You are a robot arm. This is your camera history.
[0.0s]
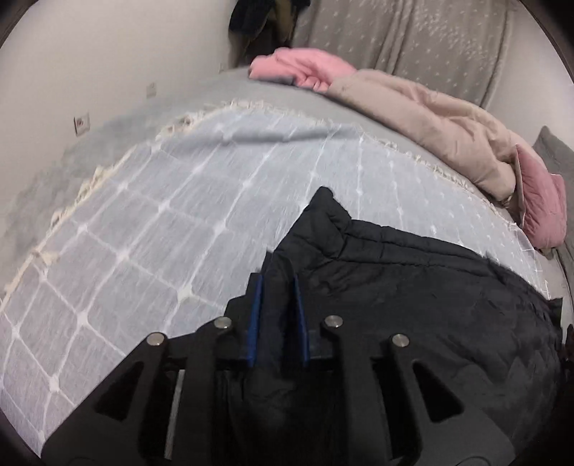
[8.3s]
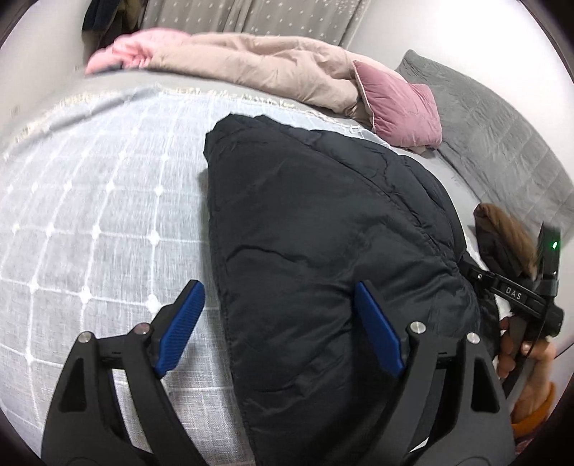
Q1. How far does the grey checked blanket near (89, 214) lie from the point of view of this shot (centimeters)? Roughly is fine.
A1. Estimated at 15 centimetres.

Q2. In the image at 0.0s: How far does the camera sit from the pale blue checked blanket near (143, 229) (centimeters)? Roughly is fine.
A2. The depth is 18 centimetres.

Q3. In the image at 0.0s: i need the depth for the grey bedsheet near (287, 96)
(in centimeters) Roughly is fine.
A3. The depth is 53 centimetres.

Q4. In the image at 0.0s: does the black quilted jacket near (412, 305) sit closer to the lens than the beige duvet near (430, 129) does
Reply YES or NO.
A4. YES

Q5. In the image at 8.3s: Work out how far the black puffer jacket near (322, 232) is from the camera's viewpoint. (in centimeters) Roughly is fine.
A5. The black puffer jacket near (322, 232) sits about 13 centimetres away.

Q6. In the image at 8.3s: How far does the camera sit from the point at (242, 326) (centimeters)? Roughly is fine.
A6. Looks like 10 centimetres.

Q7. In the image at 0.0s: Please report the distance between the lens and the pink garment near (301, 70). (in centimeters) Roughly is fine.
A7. Its depth is about 64 centimetres.

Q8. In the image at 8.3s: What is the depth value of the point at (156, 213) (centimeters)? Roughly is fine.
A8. 18 centimetres.

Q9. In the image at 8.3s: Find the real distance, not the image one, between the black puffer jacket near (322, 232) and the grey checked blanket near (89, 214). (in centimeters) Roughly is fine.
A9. About 21 centimetres apart.

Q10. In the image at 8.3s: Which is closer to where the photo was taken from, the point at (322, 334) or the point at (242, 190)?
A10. Pretty sure it's the point at (322, 334).

